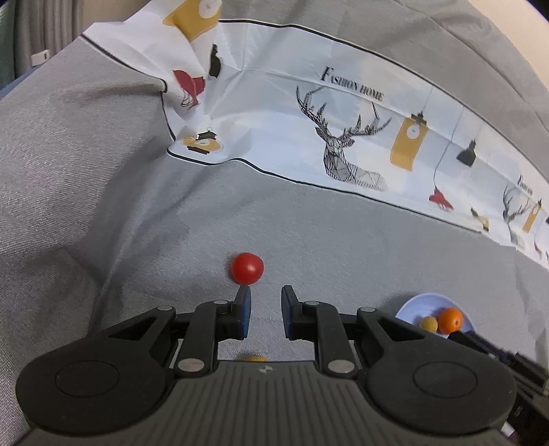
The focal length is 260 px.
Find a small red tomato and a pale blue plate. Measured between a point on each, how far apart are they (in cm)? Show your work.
Small red tomato: pixel (246, 268), depth ≈ 24.5 cm
Pale blue plate: pixel (428, 304), depth ≈ 28.3 cm
Difference in the image plane ≈ 24.2 cm
Depth difference = 28.3 − 24.5 = 3.8 cm
Straight-line distance = √(difference in the image plane² + depth difference²) = √(24.2² + 3.8²) = 24.5 cm
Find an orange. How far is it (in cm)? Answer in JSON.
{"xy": [450, 319], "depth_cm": 25.9}
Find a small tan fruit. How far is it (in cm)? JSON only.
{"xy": [429, 324], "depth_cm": 25.8}
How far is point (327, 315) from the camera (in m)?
0.093
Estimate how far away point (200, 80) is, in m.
0.299
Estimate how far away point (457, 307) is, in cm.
27.6
